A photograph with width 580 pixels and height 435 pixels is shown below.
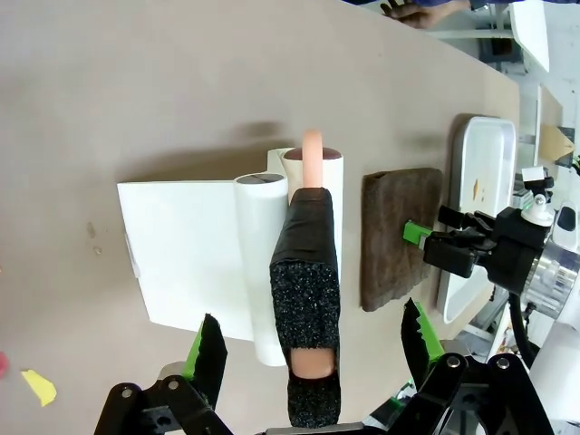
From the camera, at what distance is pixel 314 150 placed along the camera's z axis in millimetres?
166

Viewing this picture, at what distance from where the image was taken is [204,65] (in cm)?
19.4

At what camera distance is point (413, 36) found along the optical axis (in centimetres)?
32.2

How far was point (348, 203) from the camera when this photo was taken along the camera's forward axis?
1.048 feet

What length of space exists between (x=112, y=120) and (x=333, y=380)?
183 mm

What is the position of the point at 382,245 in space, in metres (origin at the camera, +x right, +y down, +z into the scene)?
(0.098, 0.012, 0.361)

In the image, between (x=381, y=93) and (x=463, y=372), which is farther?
(x=381, y=93)

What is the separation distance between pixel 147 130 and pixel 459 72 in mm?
447

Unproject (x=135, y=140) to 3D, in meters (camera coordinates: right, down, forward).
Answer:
(-0.100, -0.059, 0.181)

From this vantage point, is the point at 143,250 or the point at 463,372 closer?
the point at 463,372

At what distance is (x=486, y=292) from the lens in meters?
0.79

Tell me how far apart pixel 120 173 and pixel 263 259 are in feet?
0.36

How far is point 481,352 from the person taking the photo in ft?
6.80

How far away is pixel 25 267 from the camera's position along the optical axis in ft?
0.50

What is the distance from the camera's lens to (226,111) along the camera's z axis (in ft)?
0.70

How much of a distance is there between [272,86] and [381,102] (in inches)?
5.42

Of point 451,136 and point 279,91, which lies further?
point 451,136
